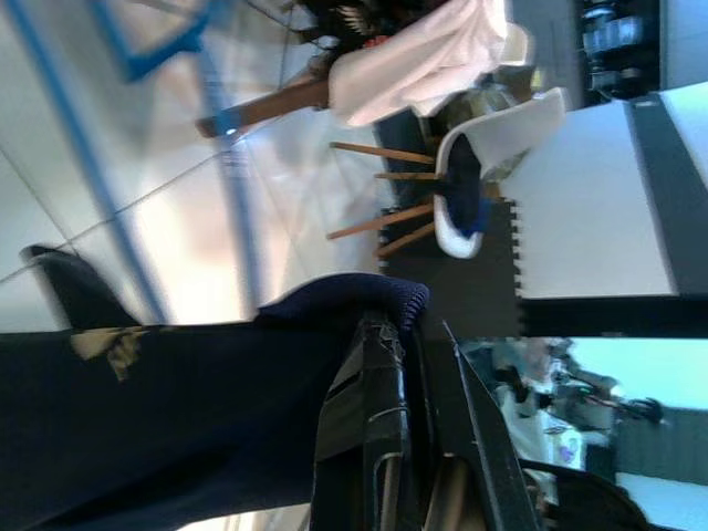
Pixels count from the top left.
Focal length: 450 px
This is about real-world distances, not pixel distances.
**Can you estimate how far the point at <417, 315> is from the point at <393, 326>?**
Roughly 0.006 m

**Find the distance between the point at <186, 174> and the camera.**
Roughly 0.996 m

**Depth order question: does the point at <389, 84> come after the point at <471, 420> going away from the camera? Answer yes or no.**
Yes

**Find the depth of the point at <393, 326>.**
Roughly 0.094 m

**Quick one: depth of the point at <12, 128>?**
Roughly 0.738 m

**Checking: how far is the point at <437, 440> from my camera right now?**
Roughly 0.067 m

